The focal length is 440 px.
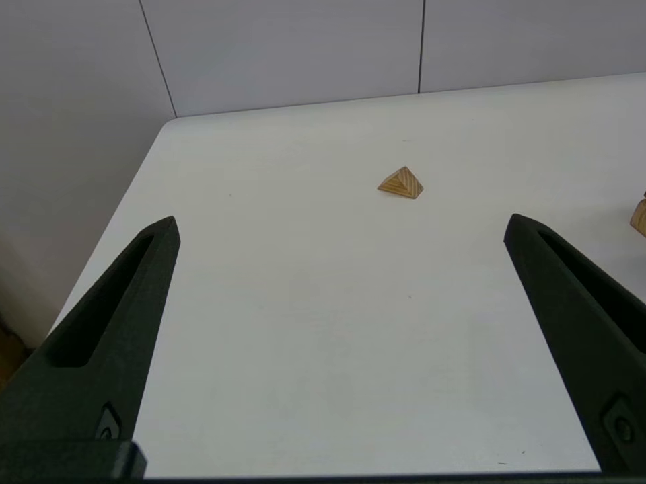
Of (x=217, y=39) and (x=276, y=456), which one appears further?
(x=217, y=39)

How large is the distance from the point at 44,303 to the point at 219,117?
0.707 meters

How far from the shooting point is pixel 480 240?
0.430 m

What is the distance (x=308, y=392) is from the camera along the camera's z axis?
0.318 metres

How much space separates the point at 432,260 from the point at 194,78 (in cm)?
48.7

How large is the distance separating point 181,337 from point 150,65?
484mm

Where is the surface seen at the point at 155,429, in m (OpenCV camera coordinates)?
(-0.119, 0.134, 0.304)

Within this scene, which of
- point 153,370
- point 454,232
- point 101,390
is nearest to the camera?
point 101,390

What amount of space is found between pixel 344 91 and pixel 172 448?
0.578m

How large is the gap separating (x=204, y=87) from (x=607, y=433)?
71.1cm

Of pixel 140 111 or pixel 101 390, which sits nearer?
pixel 101 390

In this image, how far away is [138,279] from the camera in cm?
9.0

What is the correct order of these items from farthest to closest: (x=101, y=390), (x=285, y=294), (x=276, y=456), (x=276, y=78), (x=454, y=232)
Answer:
(x=276, y=78)
(x=454, y=232)
(x=285, y=294)
(x=276, y=456)
(x=101, y=390)

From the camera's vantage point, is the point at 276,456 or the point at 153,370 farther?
the point at 153,370

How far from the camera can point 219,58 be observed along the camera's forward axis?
659mm

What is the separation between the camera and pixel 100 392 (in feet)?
0.225

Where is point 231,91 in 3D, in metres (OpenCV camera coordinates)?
(-0.146, -0.240, 0.694)

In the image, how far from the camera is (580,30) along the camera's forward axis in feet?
2.153

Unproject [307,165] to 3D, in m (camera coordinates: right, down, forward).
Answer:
(-0.021, -0.100, 0.564)

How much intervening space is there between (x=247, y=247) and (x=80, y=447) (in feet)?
1.300

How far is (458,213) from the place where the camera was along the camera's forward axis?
0.464m

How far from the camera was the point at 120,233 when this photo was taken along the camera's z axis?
1.583 feet

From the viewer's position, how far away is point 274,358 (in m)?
0.343
